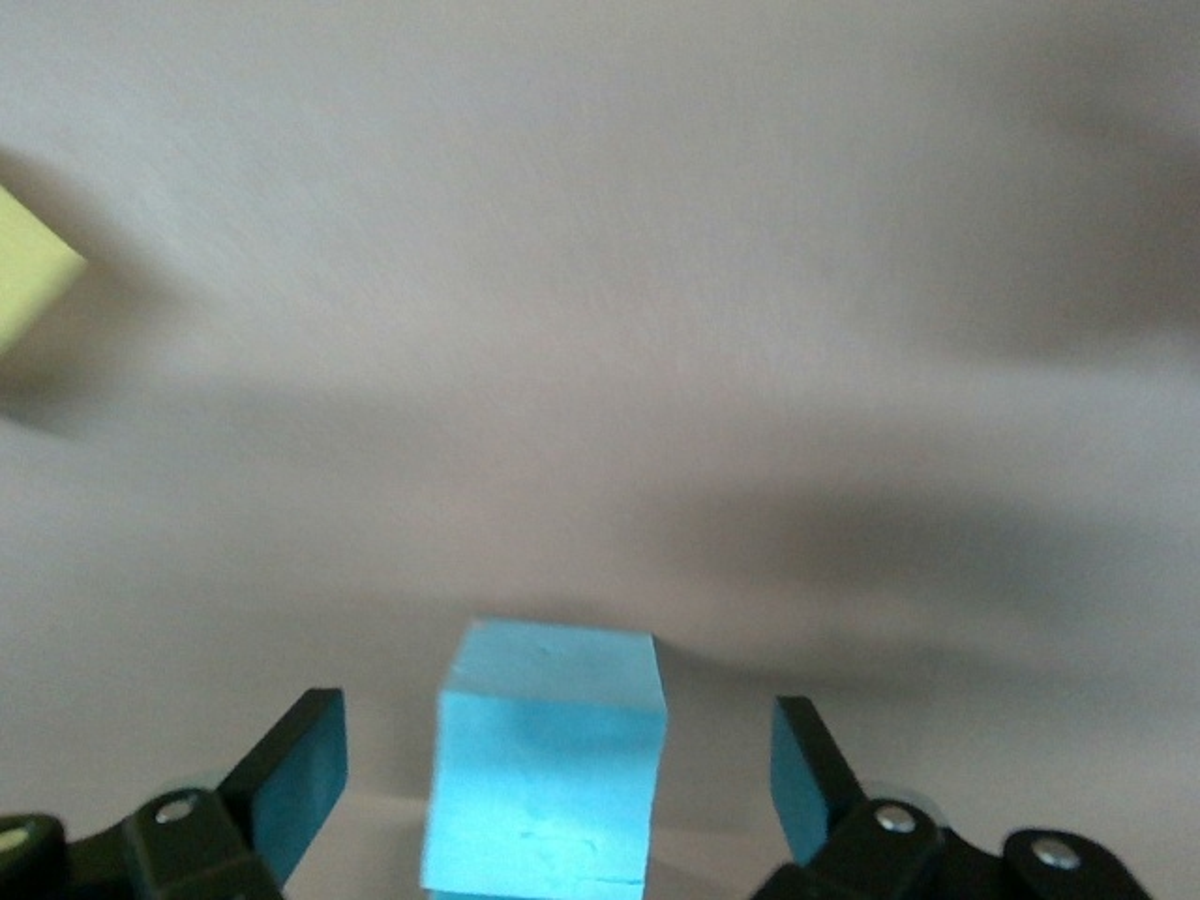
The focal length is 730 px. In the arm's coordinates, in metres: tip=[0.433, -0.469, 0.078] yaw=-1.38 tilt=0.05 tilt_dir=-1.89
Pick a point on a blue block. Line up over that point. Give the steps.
Blue block: at (552, 711)
Where the gripper would land: (565, 614)
Error right in the picture ≈ -0.003 m
Error up in the picture ≈ -0.007 m
Picture right, in the arm's axes = (cos(yaw), sin(yaw)) = (cos(-1.38), sin(-1.38)) = (0.190, -0.982)
Picture up, in the arm's axes = (-sin(yaw), cos(yaw)) = (0.982, 0.190)
Move = error right × picture right + error up × picture up = -0.003 × (0.190, -0.982) + (-0.007) × (0.982, 0.190) = (-0.007, 0.002) m
New position = tip + move = (0.433, -0.469) + (-0.007, 0.002) = (0.426, -0.467) m
Distance to move = √((-0.007)² + 0.002²) = 0.007 m
Already lined up (within 0.02 m)? 0.007 < 0.02, so yes
